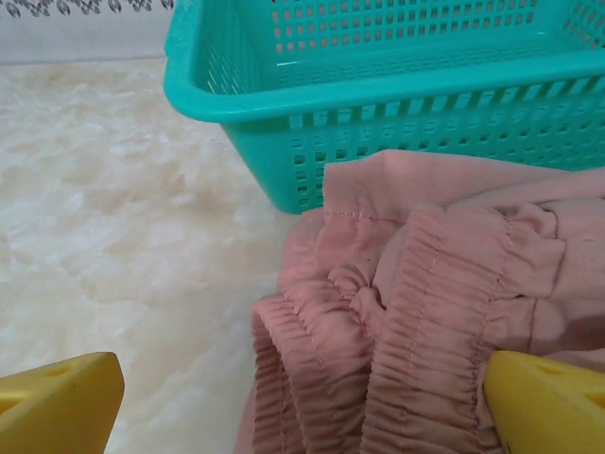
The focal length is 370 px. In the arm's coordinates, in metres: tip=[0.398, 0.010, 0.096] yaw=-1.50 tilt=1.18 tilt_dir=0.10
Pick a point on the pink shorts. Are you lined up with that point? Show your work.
Pink shorts: pixel (425, 313)
Spot straight below the gripper: (310, 395)
Error right in the image ≈ 0.033 m
Error up in the image ≈ 0.015 m
Image right, in the arm's axes = (cos(yaw), sin(yaw)) = (cos(-1.50), sin(-1.50)) = (0.071, -0.997)
Image up, in the arm's axes = (-sin(yaw), cos(yaw)) = (0.997, 0.071)
Move = error right × image right + error up × image up = 0.033 × (0.071, -0.997) + 0.015 × (0.997, 0.071) = (0.017, -0.032) m
Goal = tip + move = (0.398, 0.010) + (0.017, -0.032) = (0.415, -0.022) m
Distance to move = √(0.017² + (-0.032)²) = 0.036 m
Lined up (within 0.02 m)? 0.036 ≥ 0.02, so no
